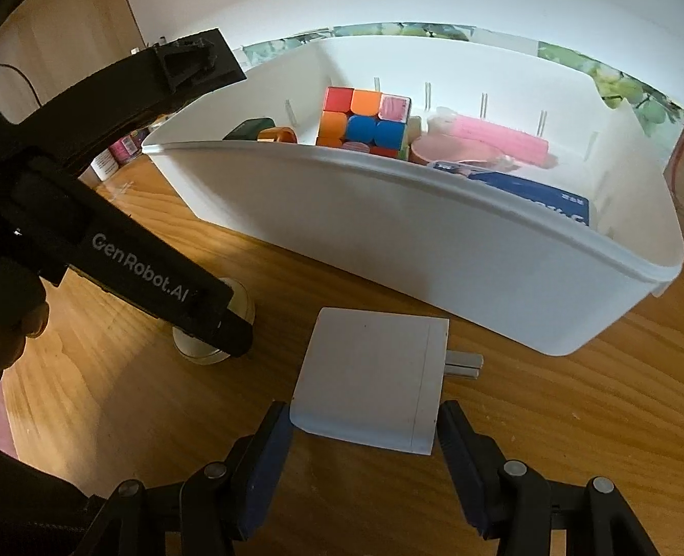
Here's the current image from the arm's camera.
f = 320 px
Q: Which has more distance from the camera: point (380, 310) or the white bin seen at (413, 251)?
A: Point (380, 310) is more distant.
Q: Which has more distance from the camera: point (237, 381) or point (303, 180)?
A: Point (237, 381) is more distant.
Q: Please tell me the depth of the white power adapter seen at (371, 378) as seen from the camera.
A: About 0.108 m from the camera.
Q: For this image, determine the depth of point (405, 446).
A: Looks like 0.092 m.
